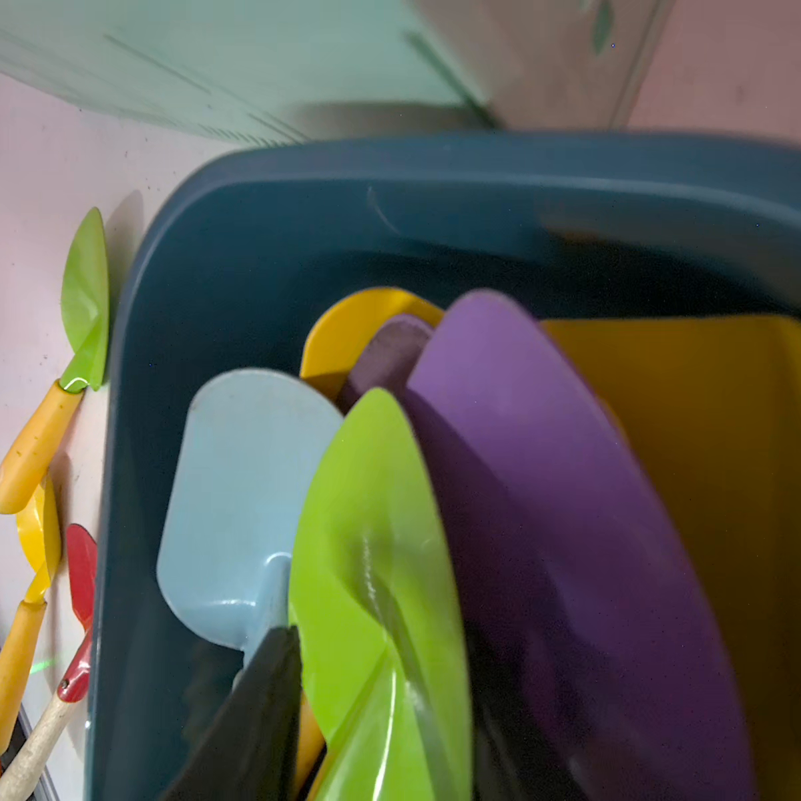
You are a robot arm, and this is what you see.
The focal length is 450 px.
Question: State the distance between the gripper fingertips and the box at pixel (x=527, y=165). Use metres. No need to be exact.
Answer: About 0.09 metres straight-line.

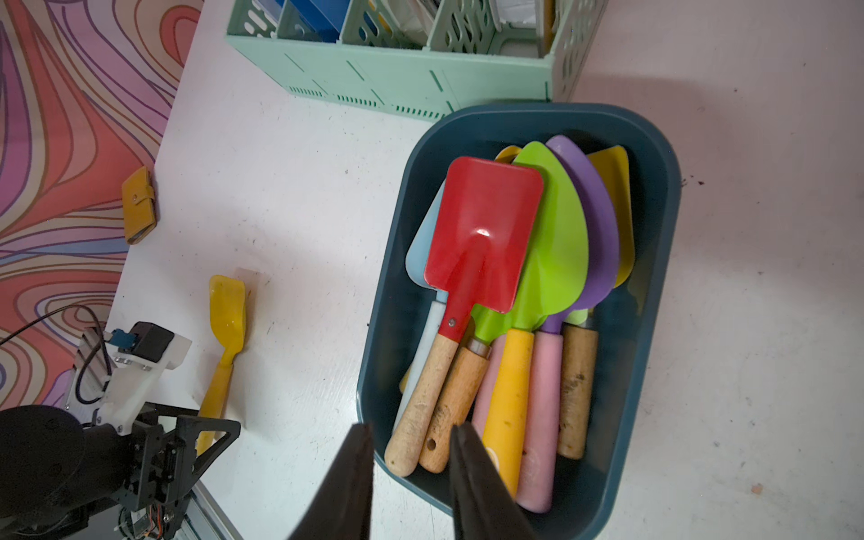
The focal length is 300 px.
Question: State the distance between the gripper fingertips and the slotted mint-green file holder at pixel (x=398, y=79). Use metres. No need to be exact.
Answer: About 0.25 metres straight-line.

